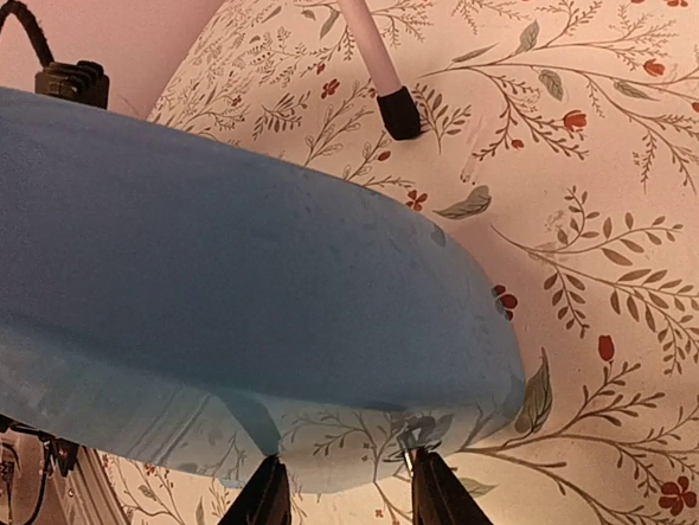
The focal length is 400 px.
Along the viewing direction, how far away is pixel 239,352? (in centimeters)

8.1 cm

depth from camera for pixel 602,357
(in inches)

4.9 in

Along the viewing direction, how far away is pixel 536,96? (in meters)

0.174 m

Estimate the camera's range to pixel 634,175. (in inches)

5.3 in

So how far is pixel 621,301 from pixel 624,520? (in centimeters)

8.0 cm

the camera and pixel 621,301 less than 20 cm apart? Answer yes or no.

yes

